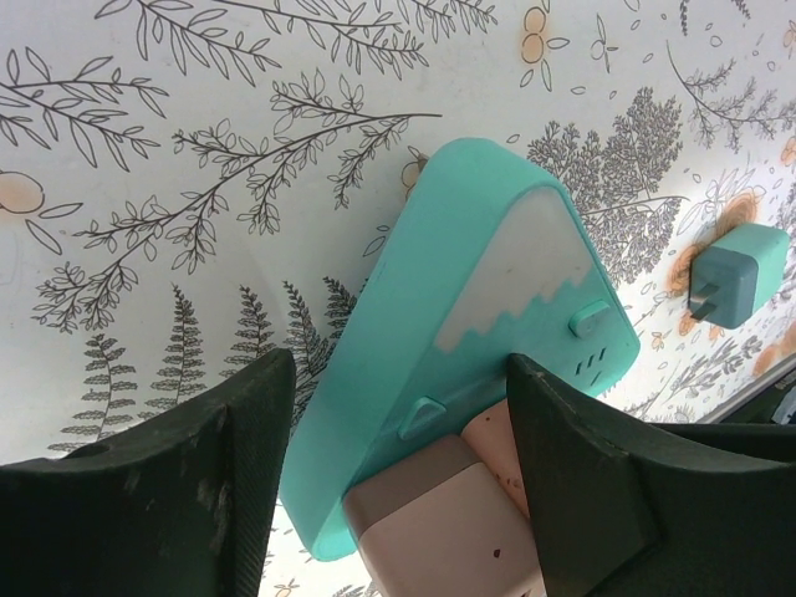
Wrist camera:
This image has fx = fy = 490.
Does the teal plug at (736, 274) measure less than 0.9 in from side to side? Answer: Nope
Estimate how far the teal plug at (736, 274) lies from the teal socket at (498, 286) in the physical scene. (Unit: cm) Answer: ~19.0 cm
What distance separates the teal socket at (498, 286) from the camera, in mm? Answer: ~127 mm
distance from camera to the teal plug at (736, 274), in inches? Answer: ~9.7 in
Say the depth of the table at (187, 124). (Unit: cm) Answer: ~11.8 cm
